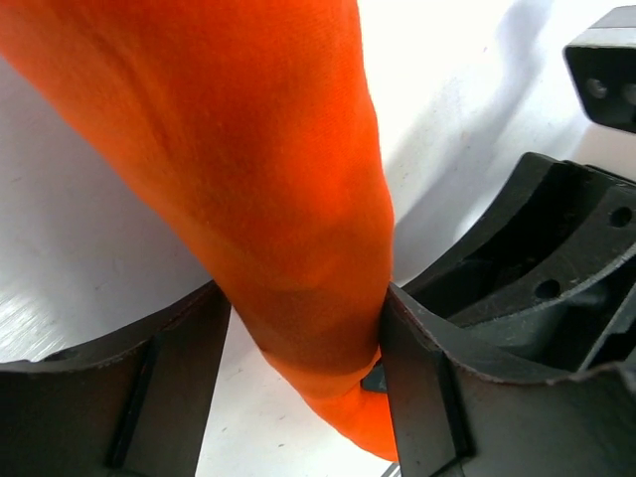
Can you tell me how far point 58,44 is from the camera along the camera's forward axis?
2.97 inches

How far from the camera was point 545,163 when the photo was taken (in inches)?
6.47

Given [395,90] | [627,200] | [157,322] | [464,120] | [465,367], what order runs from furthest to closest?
[464,120] > [395,90] > [627,200] > [157,322] > [465,367]

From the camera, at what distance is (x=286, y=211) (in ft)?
0.323

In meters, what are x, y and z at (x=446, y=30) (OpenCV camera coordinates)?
(0.056, -0.091, 0.166)

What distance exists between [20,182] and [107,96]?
0.131 feet

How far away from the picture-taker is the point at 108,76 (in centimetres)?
7.8

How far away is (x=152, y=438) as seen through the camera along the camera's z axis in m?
0.083

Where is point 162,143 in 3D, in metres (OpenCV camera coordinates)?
(-0.034, -0.022, 0.086)

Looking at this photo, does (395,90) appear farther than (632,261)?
Yes

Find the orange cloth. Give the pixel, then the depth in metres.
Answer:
(249, 169), 0.090 metres

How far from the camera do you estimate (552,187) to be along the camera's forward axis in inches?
6.54

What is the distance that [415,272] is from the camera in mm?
234

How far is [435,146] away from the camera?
0.639ft

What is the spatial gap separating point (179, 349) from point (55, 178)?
0.186ft

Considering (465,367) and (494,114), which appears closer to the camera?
(465,367)

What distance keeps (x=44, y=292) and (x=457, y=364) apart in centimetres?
11.4

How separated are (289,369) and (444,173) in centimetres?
13.5
